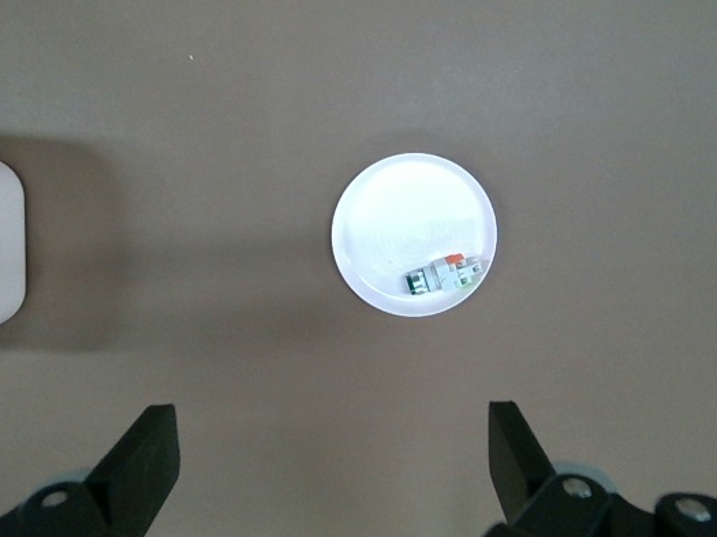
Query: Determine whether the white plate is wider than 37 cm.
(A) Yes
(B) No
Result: B
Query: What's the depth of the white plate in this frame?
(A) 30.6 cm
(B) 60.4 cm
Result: B
